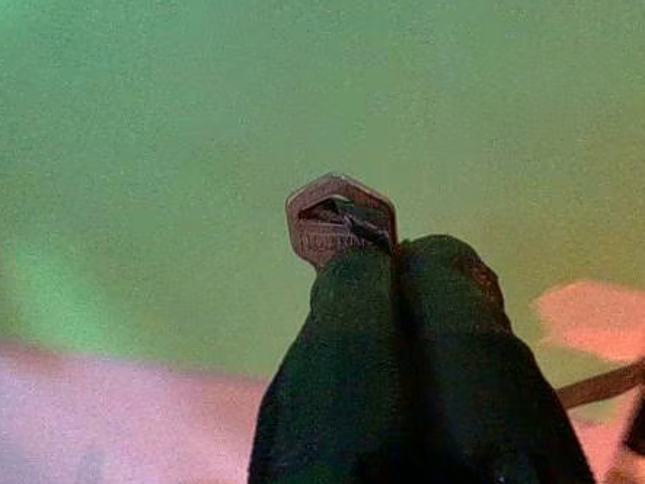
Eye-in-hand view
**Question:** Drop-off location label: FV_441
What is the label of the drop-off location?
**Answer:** The drop-off location label is FV_441.

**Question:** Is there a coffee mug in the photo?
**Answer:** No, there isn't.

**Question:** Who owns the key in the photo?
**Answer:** The photo can't show who owns the key.

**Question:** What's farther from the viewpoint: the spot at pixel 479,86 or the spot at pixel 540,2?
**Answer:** the spot at pixel 479,86

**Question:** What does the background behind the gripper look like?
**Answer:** A plain, blurry surface lit green and pink.

